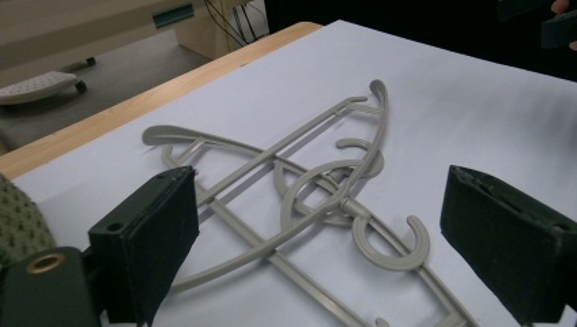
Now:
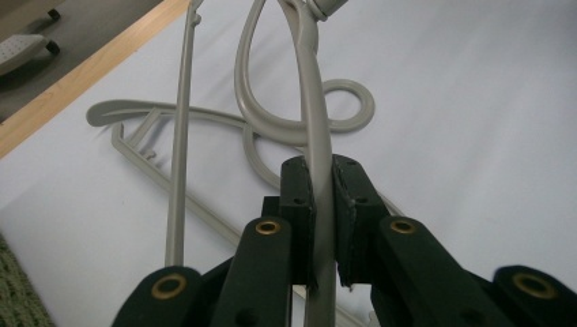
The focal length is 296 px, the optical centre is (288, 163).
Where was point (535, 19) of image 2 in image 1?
[507, 118]
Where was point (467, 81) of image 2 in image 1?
[456, 153]
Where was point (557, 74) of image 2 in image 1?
[524, 158]
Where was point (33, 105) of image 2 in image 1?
[86, 122]
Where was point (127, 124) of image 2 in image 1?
[174, 146]
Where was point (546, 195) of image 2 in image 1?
hidden
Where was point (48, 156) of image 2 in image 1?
[98, 162]
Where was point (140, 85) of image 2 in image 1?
[188, 119]
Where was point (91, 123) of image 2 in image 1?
[144, 141]
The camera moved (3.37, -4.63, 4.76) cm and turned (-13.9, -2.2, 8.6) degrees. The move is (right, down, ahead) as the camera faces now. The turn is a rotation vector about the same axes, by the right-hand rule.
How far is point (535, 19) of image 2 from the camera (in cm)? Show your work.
Same point in image 1: (507, 118)
Lens distortion: small
Without the rotation = (507, 118) rotated by (13.9, 2.2, -8.6) degrees = (529, -1)
Disparity in y = -1 - 19 = -20 px
Pixels from centre = -1 - 163 = -164 px
Depth = (focal length * move down - pixels from centre * move ahead) / disparity = (296 * (-4.63) - (-164) * 4.76) / (-20) = (-1370.48 - (-780.64)) / (-20) = -589.84 / (-20) = 29.5 cm
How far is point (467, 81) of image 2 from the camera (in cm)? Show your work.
Same point in image 1: (456, 153)
Lens distortion: small
Without the rotation = (456, 153) rotated by (13.9, 2.2, -8.6) degrees = (471, 50)
Disparity in y = 50 - 81 = -31 px
Pixels from centre = 50 - 163 = -113 px
Depth = (focal length * move down - pixels from centre * move ahead) / disparity = (296 * (-4.63) - (-113) * 4.76) / (-31) = (-1370.48 - (-537.88)) / (-31) = -832.6 / (-31) = 26.9 cm
